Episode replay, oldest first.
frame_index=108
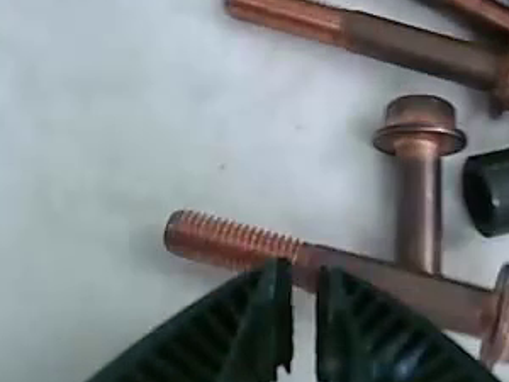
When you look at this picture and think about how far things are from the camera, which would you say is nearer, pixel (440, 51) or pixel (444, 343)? Of the two, pixel (440, 51) and pixel (444, 343), the one nearest the camera is pixel (444, 343).
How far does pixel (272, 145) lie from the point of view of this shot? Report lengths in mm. The distance from the camera to pixel (272, 145) is 184 mm.
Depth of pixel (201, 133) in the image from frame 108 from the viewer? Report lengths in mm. Pixel (201, 133) in the image from frame 108 has a depth from the camera of 185 mm.
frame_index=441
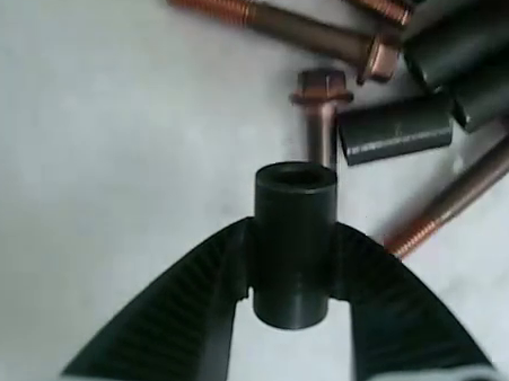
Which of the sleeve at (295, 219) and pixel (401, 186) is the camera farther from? Of the two, the sleeve at (295, 219) and pixel (401, 186), the farther is pixel (401, 186).
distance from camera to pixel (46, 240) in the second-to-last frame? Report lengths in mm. Seen from the camera, pixel (46, 240) in the second-to-last frame lies at a depth of 177 mm.
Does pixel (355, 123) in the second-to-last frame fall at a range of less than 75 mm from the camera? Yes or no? no
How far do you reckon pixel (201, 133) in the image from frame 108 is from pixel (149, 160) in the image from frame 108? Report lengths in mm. The estimated distance from pixel (149, 160) in the image from frame 108 to pixel (201, 133) in the image from frame 108 is 14 mm.
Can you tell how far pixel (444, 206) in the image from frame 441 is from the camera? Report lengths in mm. The z-distance from the camera to pixel (444, 206) in the image from frame 441 is 173 mm.
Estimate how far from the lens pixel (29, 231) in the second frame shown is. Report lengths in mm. From the lens, pixel (29, 231) in the second frame shown is about 197 mm away.
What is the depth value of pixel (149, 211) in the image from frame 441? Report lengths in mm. The distance from the camera to pixel (149, 211) in the image from frame 441 is 192 mm.
